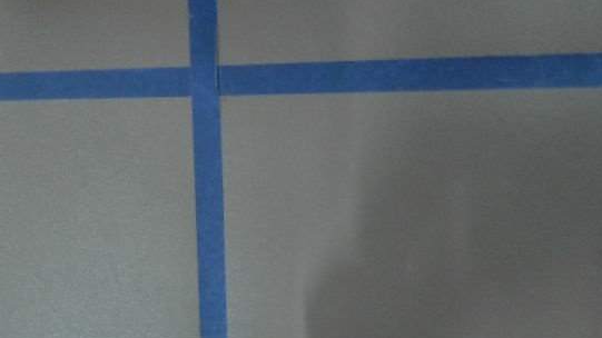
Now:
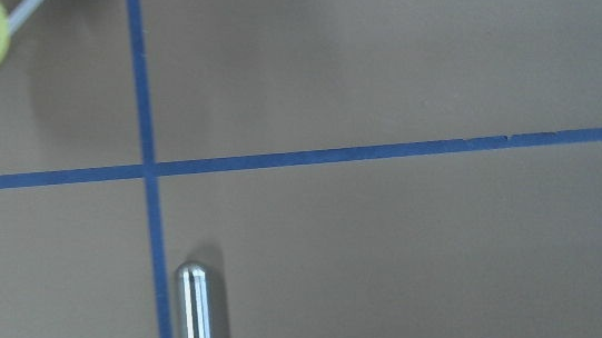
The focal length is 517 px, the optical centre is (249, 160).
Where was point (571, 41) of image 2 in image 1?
out of view
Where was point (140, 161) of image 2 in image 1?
[187, 61]
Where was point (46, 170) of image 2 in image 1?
[1, 70]
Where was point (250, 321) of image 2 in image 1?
out of view
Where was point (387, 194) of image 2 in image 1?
out of view
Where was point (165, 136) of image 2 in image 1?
[242, 5]
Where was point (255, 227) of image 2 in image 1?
[433, 228]
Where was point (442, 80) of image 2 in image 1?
out of view
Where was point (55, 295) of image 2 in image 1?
[17, 314]
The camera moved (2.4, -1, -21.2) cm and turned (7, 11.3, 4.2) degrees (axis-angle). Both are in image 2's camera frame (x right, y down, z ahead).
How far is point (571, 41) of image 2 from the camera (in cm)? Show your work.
In image 1: out of view, so can't triangulate
Estimated depth ≈ 38.5 cm
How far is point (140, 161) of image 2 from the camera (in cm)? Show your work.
In image 1: (187, 61)
Lens distortion: small
With the camera's turn undone = (187, 61) rotated by (-7, -11.3, -4.2) degrees = (76, 131)
Parallax in x = 76 - 140 = -64 px
Pixels from centre = 76 - 249 = -173 px
Depth = (focal length · move right - pixels from centre · move ahead) / parallax = (517 · 2.4 - (-173) · (-21.2)) / (-64) = (1240.8 - 3667.6) / (-64) = -2426.8 / (-64) = 37.9 cm
